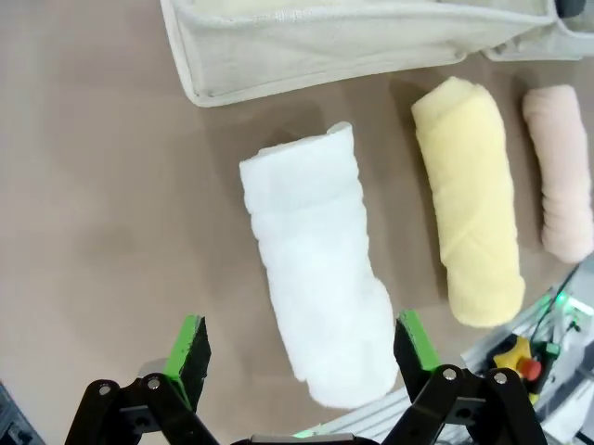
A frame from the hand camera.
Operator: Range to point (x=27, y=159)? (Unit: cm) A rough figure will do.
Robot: 22
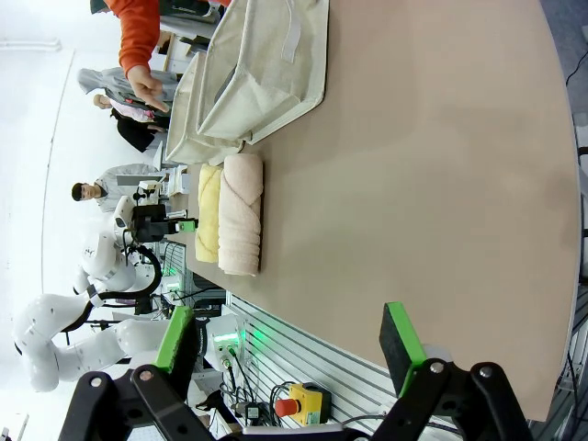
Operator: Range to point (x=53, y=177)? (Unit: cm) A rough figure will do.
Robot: 407
